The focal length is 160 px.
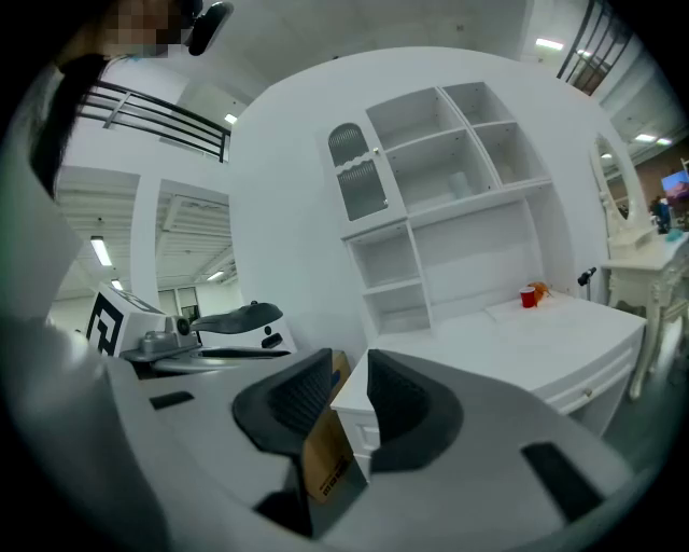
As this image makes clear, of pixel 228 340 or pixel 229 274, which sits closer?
pixel 228 340

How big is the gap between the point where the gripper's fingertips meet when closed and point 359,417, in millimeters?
444

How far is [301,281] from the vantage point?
1169 mm

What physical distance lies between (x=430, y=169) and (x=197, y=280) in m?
7.211

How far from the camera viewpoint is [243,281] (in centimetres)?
149.2

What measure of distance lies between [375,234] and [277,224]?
0.912 meters

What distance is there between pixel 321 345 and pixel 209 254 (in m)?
4.276

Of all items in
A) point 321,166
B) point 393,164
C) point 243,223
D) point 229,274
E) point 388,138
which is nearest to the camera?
point 393,164

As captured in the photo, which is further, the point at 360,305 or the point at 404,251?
the point at 404,251

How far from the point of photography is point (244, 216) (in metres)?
1.441

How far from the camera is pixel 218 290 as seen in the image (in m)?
5.397

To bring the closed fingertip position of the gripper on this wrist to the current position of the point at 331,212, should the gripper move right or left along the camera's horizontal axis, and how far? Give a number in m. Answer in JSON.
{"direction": "left", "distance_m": 0.098}

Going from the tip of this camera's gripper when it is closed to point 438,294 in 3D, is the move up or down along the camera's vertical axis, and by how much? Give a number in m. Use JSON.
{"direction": "down", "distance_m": 0.060}

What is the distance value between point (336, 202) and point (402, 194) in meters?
0.386

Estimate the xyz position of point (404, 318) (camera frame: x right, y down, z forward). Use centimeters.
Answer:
(31.4, 24.7, 84.7)

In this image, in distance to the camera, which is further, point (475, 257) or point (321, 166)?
point (321, 166)

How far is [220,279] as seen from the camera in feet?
17.270

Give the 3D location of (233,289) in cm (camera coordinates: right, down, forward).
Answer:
(-393.2, 55.0, 494.3)

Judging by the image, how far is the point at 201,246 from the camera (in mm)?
2884

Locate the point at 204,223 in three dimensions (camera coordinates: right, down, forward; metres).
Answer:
(-2.427, -0.847, 2.176)

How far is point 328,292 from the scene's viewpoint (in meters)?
1.078

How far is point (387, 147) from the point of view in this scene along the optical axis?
82.5 centimetres

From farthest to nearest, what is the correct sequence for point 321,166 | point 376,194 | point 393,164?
point 321,166 → point 393,164 → point 376,194

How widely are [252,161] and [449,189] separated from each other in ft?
6.042

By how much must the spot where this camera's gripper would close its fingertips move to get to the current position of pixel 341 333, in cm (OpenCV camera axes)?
(-2.7, 35.2, 95.0)

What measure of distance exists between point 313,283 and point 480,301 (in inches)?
40.28

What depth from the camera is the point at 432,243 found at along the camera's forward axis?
791 mm
